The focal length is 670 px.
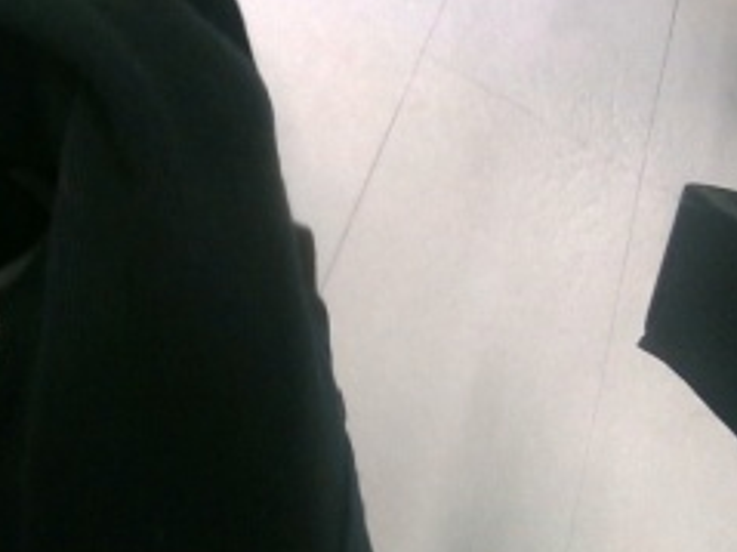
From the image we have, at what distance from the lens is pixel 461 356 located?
0.663ft

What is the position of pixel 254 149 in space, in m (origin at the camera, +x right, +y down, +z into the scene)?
(-0.021, -0.024, 0.123)

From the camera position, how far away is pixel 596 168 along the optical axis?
0.826ft

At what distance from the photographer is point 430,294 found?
0.674 ft

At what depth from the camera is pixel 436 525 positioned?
0.181 meters

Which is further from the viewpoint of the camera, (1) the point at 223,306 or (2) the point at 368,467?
(2) the point at 368,467

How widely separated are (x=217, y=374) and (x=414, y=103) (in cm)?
15.5

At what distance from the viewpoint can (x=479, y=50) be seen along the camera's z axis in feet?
0.823

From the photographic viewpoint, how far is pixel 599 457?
0.684ft

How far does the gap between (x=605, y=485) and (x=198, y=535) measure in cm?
14.8

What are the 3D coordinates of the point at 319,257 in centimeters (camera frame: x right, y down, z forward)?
(-1.5, -0.5, 19.5)

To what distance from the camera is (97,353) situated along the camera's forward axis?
0.300ft

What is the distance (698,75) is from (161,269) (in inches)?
10.55

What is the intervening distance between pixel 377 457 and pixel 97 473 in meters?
0.102

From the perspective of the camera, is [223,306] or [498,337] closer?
[223,306]

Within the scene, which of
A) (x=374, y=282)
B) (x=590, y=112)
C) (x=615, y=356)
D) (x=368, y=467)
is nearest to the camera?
(x=368, y=467)

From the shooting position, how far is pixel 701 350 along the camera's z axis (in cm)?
8.9

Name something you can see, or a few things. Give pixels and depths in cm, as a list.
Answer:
- cloth [161,279]: 9.7 cm
